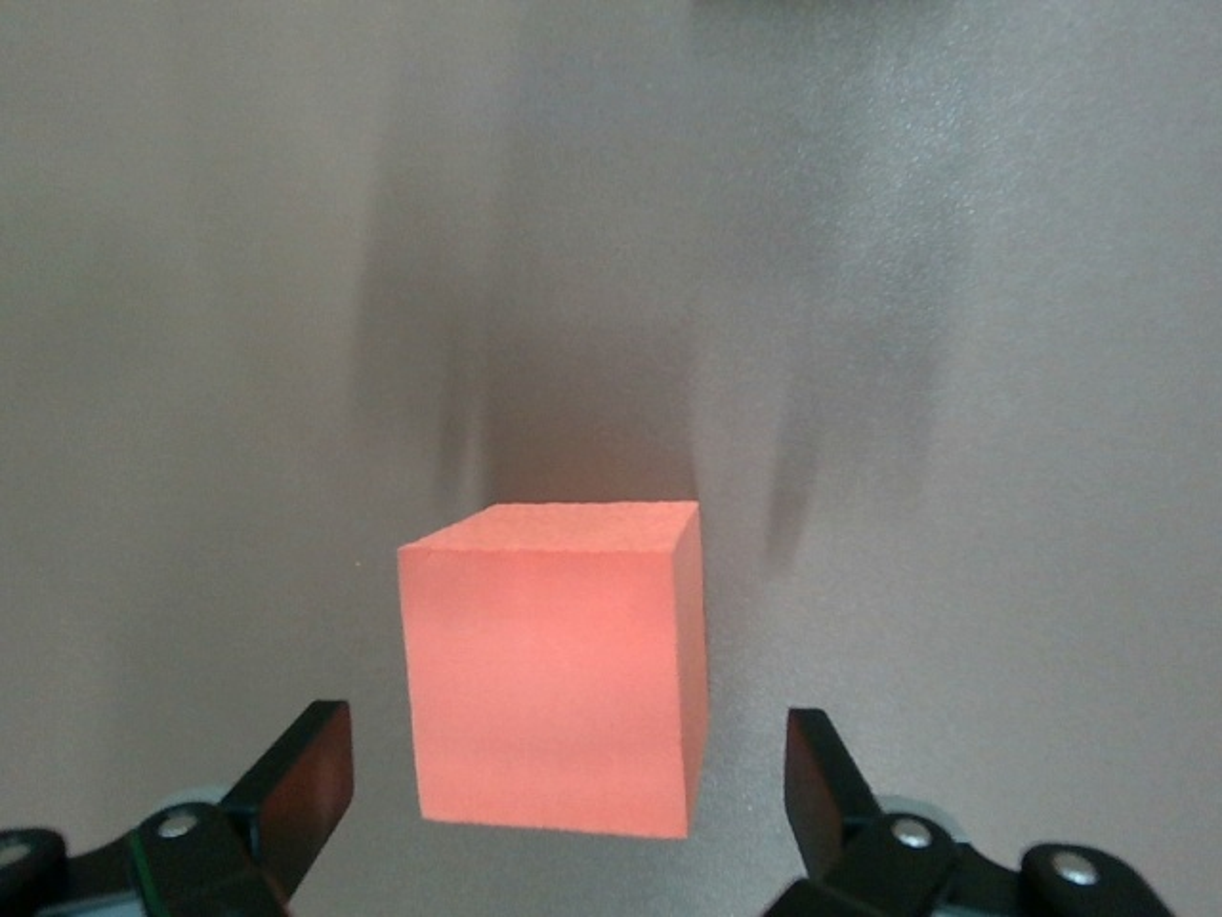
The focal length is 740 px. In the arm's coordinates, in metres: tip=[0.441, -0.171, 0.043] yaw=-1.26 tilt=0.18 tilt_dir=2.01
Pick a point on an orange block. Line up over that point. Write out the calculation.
Orange block: at (554, 616)
Where the gripper would land: (570, 746)
Error right in the picture ~ 0.000 m
Error up in the picture ~ 0.033 m
Picture right, in the arm's axes = (cos(yaw), sin(yaw)) = (cos(-1.26), sin(-1.26)) = (0.306, -0.952)
Picture up, in the arm's axes = (-sin(yaw), cos(yaw)) = (0.952, 0.306)
Move = error right * picture right + error up * picture up = 0.000 * (0.306, -0.952) + 0.033 * (0.952, 0.306) = (0.031, 0.010) m
New position = tip + move = (0.441, -0.171) + (0.031, 0.010) = (0.472, -0.161) m
Length of the move = sqrt(0.031**2 + 0.010**2) = 0.033 m
Lined up before moving (within 0.02 m)? 0.033 >= 0.02, so no
